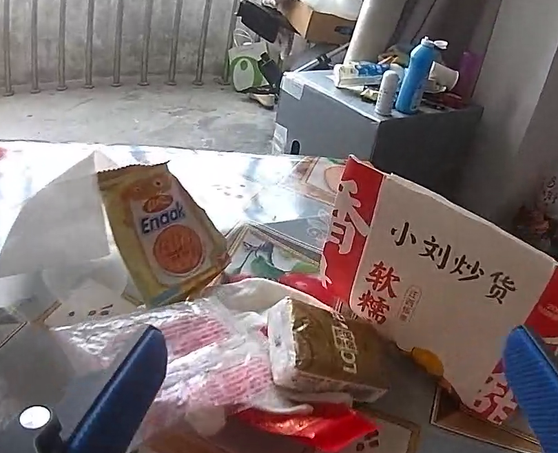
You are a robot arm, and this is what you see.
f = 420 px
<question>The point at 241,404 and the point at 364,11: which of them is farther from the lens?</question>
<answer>The point at 364,11 is the more distant one.</answer>
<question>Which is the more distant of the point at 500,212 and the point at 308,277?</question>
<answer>I'd go with the point at 500,212.</answer>
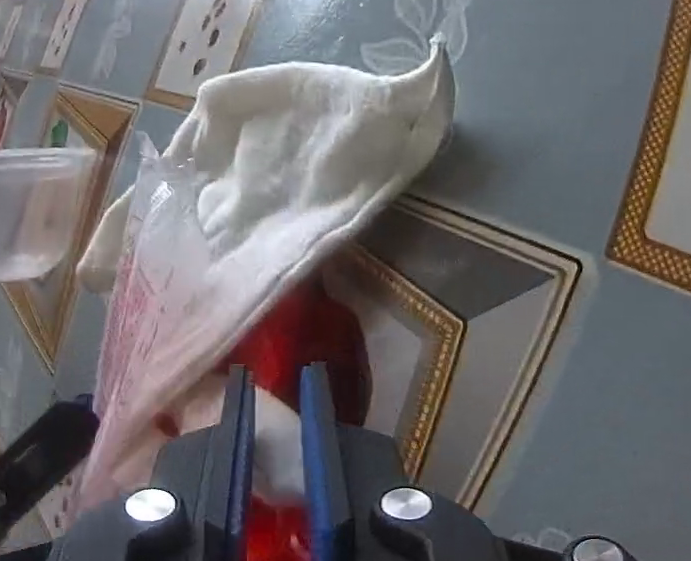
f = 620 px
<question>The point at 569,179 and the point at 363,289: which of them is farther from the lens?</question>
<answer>The point at 363,289 is the more distant one.</answer>
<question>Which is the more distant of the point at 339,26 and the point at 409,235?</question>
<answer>I'd go with the point at 339,26.</answer>
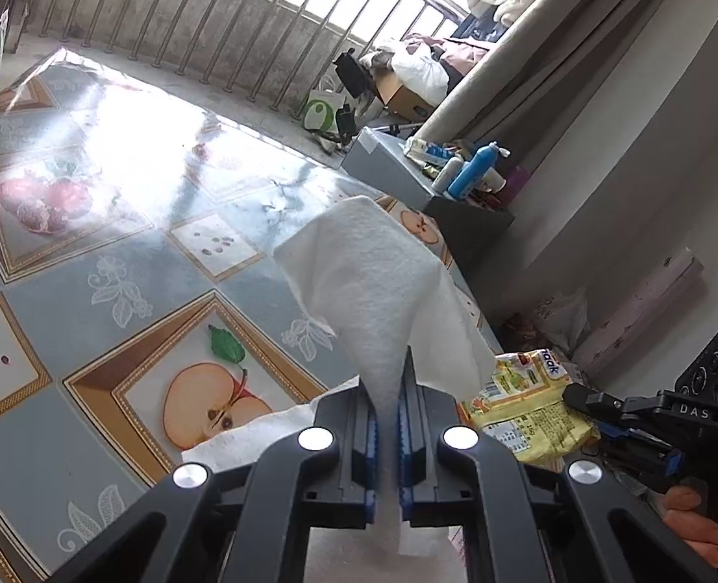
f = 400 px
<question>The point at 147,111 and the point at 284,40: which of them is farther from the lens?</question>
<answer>The point at 284,40 is the more distant one.</answer>
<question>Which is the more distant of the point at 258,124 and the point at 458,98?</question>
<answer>I'd go with the point at 258,124.</answer>
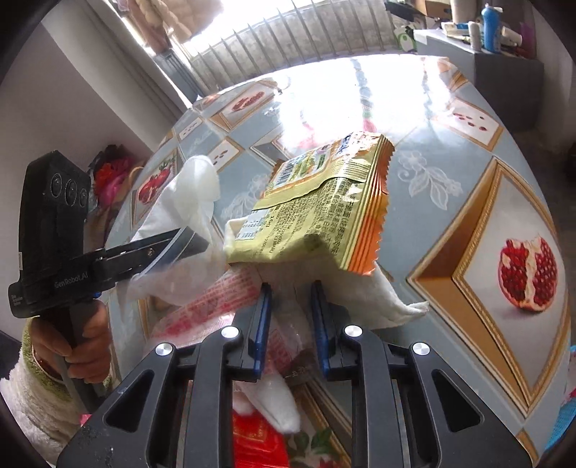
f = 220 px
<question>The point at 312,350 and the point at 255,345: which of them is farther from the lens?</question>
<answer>The point at 312,350 is the more distant one.</answer>
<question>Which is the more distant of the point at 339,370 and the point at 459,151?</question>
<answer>I'd go with the point at 459,151.</answer>
